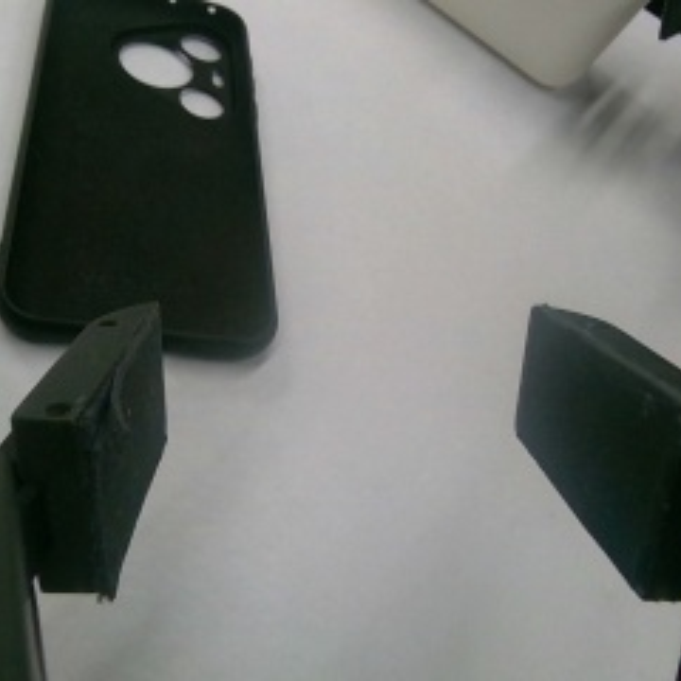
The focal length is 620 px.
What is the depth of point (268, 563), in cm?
15.5
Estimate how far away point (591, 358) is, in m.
0.09
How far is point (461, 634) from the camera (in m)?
0.16
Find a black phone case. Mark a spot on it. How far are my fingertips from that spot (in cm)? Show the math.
Where the fingertips would meet: pixel (336, 375), depth ≈ 11.2 cm
Black phone case: pixel (137, 225), depth ≈ 19.4 cm
Ahead = object depth - fingertip depth = 19.4 - 11.2 = 8.2 cm
Right of the fingertips ≈ -5.5 cm
Down from the fingertips ≈ -4.3 cm
Distance = sqrt(ahead^2 + right^2 + down^2) = sqrt(8.2^2 + (-5.5)^2 + (-4.3)^2) = 10.8 cm
